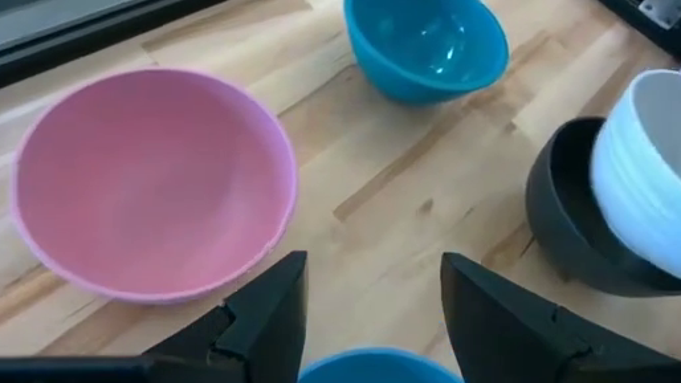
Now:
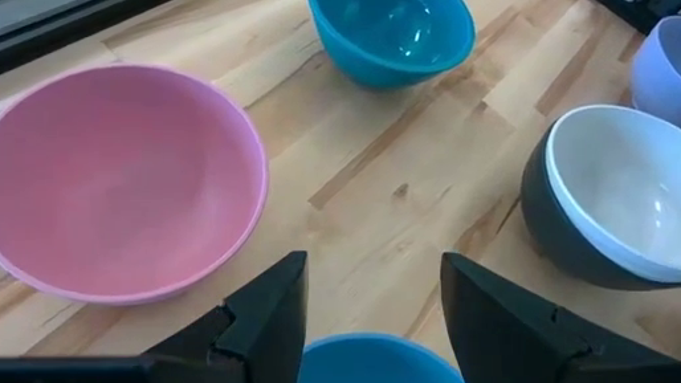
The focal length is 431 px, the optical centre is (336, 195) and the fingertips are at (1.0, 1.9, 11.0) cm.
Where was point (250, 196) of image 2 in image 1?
[279, 203]
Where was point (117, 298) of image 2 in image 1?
[144, 296]
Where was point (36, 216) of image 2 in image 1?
[71, 211]
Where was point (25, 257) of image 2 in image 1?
[60, 250]
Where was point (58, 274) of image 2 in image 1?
[90, 269]
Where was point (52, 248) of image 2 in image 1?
[83, 243]
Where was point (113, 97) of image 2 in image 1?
[150, 99]
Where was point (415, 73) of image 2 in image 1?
[445, 90]
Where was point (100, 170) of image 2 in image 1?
[133, 169]
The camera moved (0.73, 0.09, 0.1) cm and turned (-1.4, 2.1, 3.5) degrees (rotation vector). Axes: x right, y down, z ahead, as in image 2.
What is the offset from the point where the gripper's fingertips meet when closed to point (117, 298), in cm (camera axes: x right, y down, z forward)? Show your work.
Match in image 1: (144, 296)
Lens distortion: small, but the point shifts too little to triangulate reliably
Depth ~ 20.2 cm
Right of the camera ~ -10.4 cm
Down from the camera ~ 4.9 cm
Offset = (right, down, depth) - fingertips = (-10.4, 4.9, 20.2) - (1.0, 1.9, 11.0) = (-11.4, 3.0, 9.2) cm
Between the fingers? no
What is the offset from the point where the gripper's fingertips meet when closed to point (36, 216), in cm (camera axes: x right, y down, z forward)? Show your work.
Match in image 1: (71, 211)
Lens distortion: small
With the camera's turn undone = (71, 211) rotated by (1.4, -2.1, -3.5) degrees = (50, 218)
Disparity in x = 50 - 36 = 14 px
Pixels from centre = 50 - 336 = -286 px
Depth = (focal length * move right - pixels from centre * move ahead) / disparity = (431 * 0.73 - (-286) * 0.1) / 14 = (314.63 - (-28.6)) / 14 = 343.23 / 14 = 24.5 cm
Right of the camera ~ -17.2 cm
Down from the camera ~ 1.2 cm
Offset = (right, down, depth) - fingertips = (-17.2, 1.2, 24.5) - (1.0, 1.9, 11.0) = (-18.2, -0.7, 13.5) cm
Between the fingers? no
